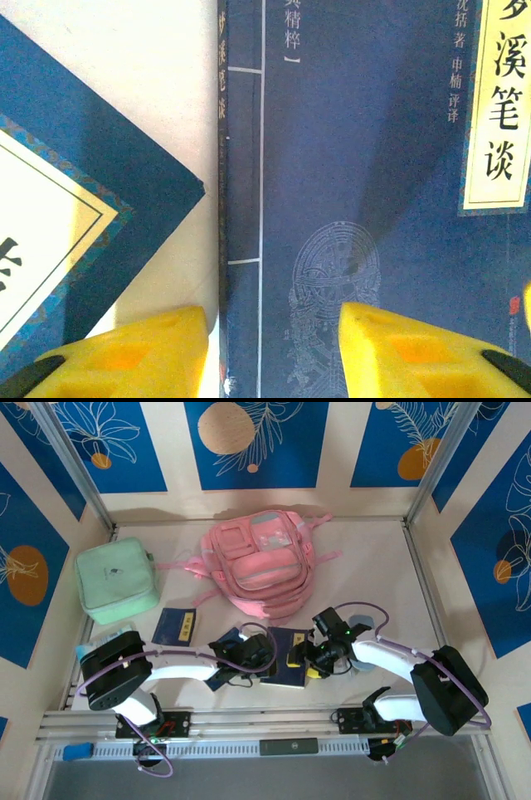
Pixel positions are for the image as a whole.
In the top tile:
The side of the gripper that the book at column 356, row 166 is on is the right.
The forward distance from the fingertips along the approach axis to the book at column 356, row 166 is 2.5 cm.
